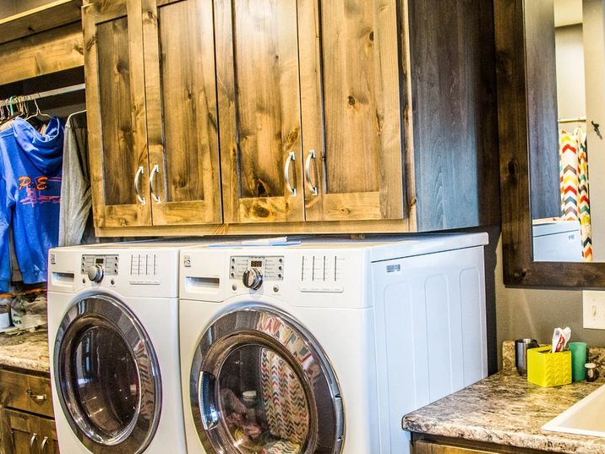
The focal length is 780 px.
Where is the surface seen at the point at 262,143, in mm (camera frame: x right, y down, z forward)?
(-117, -245, 2292)

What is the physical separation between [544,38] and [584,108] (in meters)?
0.24

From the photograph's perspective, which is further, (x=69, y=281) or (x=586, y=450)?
(x=69, y=281)

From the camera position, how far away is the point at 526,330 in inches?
93.2

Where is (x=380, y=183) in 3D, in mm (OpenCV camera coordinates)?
(204, -112, 2017)

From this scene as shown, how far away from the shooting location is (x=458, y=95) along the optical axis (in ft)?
7.15

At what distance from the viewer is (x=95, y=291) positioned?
2468mm

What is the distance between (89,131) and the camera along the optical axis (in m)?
2.84

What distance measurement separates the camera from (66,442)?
104 inches

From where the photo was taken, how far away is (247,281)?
1.99 meters

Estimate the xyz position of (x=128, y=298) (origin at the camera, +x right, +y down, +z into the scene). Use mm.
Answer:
(-517, 211, 2341)

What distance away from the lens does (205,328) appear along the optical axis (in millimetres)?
2110

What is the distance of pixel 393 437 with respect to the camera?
6.12 ft

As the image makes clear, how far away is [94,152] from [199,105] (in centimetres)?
57

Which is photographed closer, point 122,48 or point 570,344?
point 570,344

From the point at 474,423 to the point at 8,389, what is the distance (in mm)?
1923

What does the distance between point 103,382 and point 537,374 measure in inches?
53.2

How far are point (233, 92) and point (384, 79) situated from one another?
1.81 feet

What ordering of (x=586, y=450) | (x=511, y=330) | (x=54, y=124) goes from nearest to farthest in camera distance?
1. (x=586, y=450)
2. (x=511, y=330)
3. (x=54, y=124)

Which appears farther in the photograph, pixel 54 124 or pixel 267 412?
pixel 54 124

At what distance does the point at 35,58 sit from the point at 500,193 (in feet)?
6.68

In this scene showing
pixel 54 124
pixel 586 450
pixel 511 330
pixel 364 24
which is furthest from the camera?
pixel 54 124

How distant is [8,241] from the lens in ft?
10.6
